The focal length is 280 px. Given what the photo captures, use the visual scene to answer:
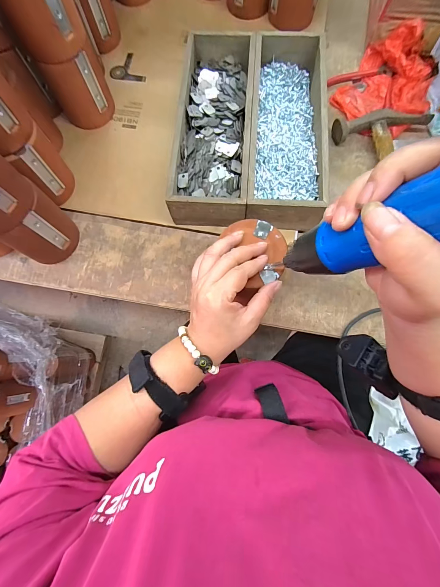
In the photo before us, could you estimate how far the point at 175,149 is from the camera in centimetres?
35.9

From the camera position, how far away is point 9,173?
0.288 metres

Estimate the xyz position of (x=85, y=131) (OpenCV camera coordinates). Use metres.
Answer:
(-0.214, -0.259, 0.441)

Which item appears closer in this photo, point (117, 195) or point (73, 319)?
point (117, 195)

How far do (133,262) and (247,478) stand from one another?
12.41 inches

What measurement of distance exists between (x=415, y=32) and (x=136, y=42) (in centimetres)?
45.0

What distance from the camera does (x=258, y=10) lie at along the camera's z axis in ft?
1.557

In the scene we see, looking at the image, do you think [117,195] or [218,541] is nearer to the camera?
[218,541]

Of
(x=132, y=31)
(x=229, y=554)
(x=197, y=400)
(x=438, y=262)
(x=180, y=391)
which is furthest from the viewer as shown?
(x=132, y=31)

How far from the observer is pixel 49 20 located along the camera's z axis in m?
0.306

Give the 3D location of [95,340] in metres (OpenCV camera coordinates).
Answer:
(-0.428, 0.163, 0.950)

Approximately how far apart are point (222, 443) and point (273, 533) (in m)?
0.067

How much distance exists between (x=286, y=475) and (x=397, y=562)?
66mm

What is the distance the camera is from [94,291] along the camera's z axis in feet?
1.310

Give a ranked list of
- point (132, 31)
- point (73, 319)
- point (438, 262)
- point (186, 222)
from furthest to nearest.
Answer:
point (73, 319) > point (132, 31) > point (186, 222) > point (438, 262)

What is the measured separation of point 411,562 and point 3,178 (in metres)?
0.426

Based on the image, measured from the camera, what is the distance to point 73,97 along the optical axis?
394mm

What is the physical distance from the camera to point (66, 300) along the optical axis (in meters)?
1.098

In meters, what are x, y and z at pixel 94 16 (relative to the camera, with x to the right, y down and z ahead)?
(-0.195, -0.430, 0.428)

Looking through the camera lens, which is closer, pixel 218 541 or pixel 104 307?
pixel 218 541

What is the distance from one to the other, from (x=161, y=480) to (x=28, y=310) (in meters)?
1.163

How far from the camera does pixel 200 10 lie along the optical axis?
51.0cm

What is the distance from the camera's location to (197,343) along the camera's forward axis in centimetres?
27.6
